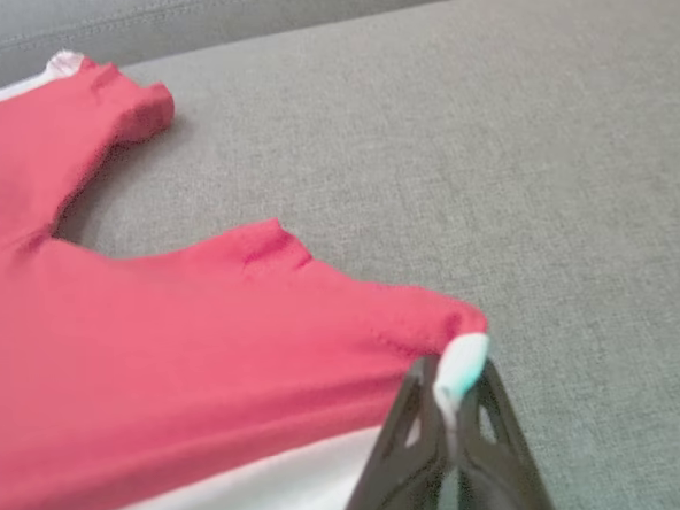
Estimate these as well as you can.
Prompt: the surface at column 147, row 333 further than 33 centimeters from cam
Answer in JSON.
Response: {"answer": false}

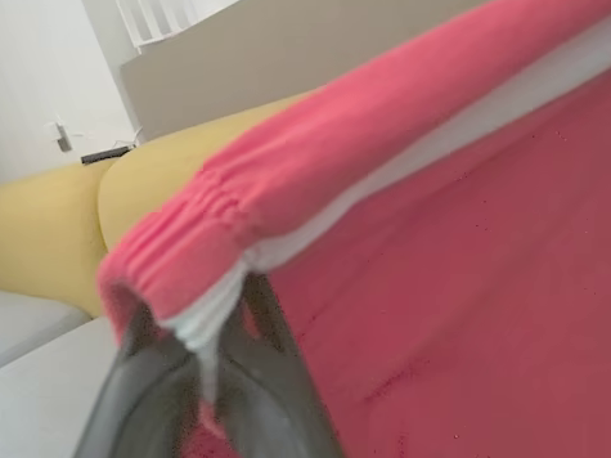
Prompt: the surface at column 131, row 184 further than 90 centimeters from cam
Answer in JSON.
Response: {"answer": true}

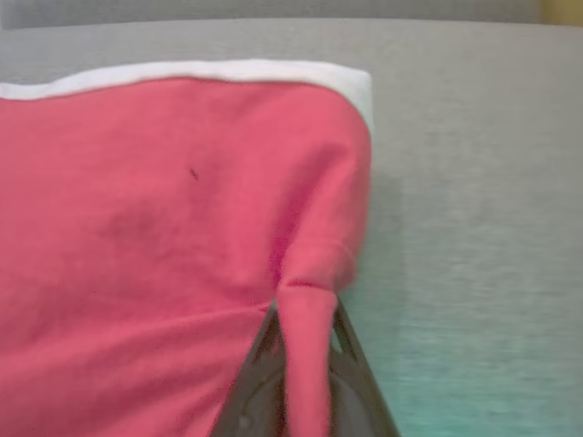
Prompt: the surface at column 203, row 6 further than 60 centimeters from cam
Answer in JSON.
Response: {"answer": false}

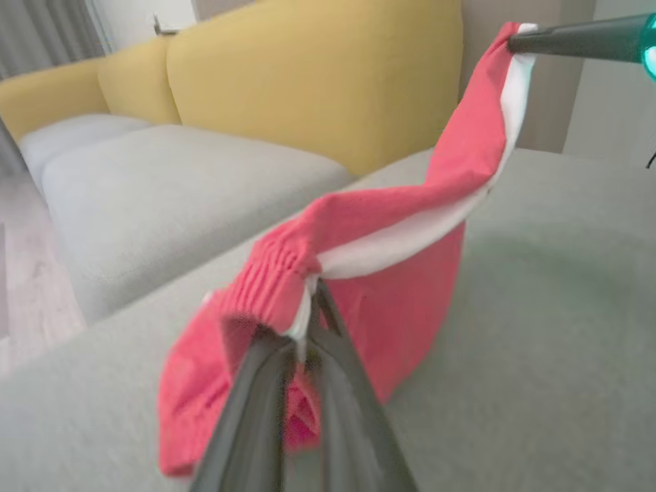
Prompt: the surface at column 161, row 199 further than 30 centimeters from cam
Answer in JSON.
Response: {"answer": true}

